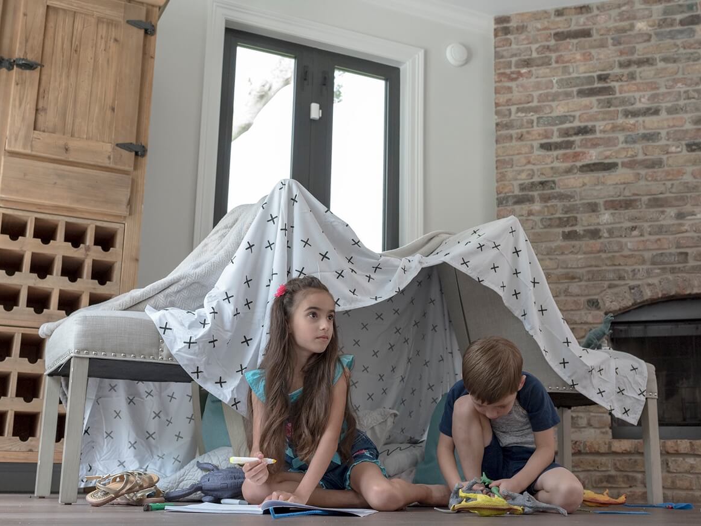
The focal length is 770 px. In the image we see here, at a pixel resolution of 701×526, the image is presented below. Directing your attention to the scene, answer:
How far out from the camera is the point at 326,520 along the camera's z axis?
150cm

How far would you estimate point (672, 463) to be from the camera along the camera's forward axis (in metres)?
3.78

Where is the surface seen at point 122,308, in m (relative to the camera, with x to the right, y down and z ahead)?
(-0.71, 0.14, 2.39)

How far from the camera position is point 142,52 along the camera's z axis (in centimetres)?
327

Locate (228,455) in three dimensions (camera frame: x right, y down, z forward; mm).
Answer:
(-393, 618, 2467)

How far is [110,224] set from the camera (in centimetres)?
303

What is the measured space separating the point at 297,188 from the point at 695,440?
264cm

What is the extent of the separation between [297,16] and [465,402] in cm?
281

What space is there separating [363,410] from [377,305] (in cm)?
40

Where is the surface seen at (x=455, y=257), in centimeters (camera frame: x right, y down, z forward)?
(35, -2, 254)

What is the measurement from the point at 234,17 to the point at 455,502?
2.99 m

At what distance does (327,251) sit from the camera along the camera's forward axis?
7.70 ft

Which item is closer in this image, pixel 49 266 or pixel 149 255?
pixel 49 266

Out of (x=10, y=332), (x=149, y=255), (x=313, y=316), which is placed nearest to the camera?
(x=313, y=316)

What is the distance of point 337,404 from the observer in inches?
80.7

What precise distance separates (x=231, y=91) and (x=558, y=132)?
6.04 feet

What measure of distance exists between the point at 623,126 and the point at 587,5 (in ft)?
2.56

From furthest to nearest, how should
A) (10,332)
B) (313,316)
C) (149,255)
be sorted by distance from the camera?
(149,255) → (10,332) → (313,316)

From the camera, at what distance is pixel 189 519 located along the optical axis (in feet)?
4.84

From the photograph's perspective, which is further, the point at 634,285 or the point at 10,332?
the point at 634,285

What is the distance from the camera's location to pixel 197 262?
2.50 meters

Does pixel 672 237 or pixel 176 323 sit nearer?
pixel 176 323

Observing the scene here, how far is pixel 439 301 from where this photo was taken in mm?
3049
